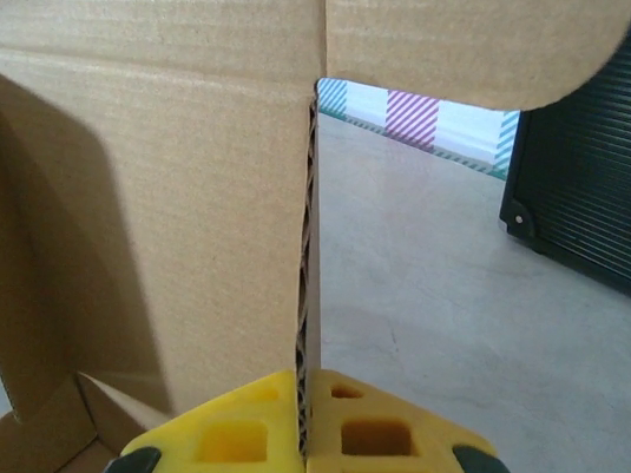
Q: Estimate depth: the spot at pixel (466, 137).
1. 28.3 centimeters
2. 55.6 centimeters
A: 2.
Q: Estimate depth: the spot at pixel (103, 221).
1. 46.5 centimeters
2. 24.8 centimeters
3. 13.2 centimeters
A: 3.
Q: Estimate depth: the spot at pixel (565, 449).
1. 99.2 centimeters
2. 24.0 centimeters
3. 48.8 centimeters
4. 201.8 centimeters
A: 2.
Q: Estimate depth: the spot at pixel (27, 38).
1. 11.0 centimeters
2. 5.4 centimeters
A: 1.
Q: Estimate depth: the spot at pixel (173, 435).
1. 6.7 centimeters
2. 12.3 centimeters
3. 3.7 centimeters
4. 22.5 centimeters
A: 1.
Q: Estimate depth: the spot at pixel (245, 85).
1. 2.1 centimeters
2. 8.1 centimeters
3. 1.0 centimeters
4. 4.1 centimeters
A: 2.
